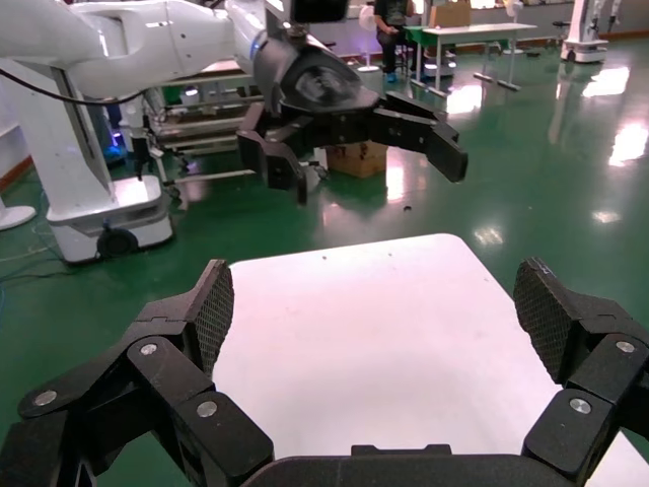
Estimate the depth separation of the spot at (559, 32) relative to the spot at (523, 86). 4.8 feet
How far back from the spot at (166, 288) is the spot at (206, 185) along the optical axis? 3.6 feet
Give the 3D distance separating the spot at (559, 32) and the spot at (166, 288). 22.3 feet
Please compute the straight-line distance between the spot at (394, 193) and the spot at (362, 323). 7.0 feet
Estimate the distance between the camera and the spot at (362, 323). 2.7 feet
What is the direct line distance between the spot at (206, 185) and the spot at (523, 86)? 12.3 feet
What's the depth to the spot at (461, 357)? 2.4 feet
